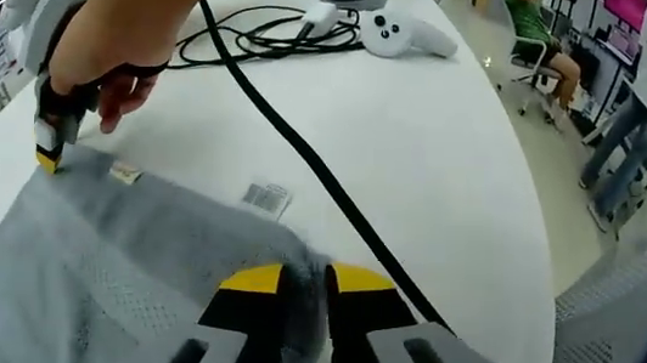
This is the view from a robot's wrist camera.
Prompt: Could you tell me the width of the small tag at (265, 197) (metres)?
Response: 0.020 m.

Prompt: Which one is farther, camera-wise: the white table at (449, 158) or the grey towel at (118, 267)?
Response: The white table.

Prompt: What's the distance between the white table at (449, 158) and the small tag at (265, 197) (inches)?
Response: 5.5 in.

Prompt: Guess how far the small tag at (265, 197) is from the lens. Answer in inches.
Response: 6.3 in.

